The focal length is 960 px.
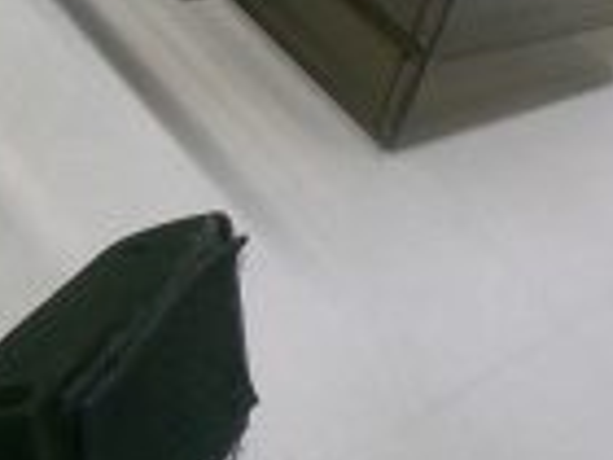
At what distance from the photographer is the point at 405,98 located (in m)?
0.28

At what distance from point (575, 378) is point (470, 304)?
35mm

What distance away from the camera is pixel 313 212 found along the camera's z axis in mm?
272

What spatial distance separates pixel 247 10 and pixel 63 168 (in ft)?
0.34

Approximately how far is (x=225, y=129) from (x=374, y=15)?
0.06m

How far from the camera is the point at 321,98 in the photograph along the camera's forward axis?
12.28 inches

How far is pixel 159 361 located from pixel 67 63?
22.5cm

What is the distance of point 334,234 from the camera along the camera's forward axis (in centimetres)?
26.8

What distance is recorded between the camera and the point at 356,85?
0.987ft

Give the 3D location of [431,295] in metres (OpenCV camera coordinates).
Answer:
(0.035, 0.018, 0.260)

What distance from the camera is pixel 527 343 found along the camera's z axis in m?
0.26

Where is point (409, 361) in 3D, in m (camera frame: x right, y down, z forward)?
(0.026, 0.033, 0.241)

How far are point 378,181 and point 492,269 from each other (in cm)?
4.4

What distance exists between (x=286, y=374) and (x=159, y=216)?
56 millimetres

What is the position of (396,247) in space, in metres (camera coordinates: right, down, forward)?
(0.026, 0.005, 0.270)

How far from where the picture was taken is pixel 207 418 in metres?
0.09

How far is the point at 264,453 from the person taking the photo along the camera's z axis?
0.21 meters

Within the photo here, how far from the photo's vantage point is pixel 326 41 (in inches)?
12.04
